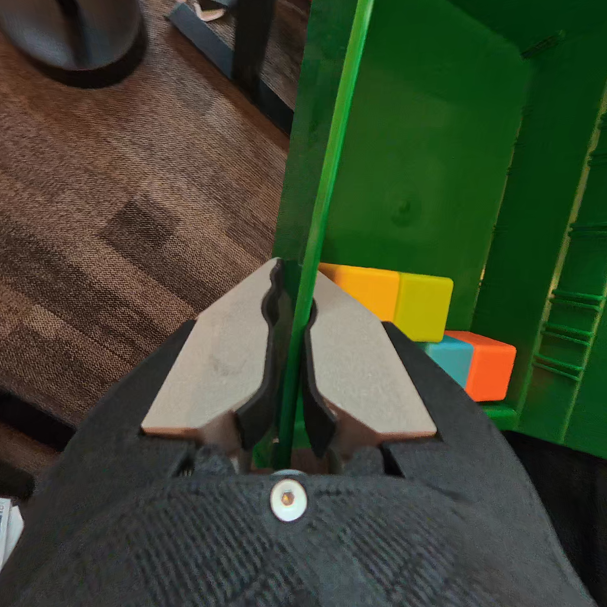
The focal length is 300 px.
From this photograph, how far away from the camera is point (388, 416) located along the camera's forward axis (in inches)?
2.73

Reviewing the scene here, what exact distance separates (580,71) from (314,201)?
0.783 feet

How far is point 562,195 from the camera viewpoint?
0.683 feet

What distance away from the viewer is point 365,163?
0.19m

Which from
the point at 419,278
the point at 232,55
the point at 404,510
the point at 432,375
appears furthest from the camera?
the point at 232,55

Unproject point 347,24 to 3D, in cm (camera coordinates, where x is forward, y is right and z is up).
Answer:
(9.1, 1.4, 8.7)

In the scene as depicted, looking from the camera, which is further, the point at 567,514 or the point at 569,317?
the point at 567,514

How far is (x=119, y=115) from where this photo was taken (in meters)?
0.86

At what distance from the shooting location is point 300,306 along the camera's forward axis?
0.10m

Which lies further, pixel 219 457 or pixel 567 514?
pixel 567 514

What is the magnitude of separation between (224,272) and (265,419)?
0.94 meters

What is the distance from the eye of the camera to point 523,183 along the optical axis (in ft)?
0.74

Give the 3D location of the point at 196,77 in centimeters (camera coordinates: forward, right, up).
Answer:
(91.3, -34.5, 72.4)

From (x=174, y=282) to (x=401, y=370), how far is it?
967 millimetres

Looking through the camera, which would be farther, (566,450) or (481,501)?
(566,450)

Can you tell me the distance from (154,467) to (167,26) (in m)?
1.28

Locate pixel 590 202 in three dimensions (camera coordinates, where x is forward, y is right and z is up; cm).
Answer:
(19.7, 18.3, 6.5)

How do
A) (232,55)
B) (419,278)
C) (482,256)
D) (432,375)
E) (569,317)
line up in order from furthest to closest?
1. (232,55)
2. (482,256)
3. (569,317)
4. (419,278)
5. (432,375)

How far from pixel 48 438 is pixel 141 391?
1136 millimetres

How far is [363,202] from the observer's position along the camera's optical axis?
0.20m

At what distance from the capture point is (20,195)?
2.647ft

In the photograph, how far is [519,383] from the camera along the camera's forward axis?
22.4cm

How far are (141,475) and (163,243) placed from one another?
984 millimetres
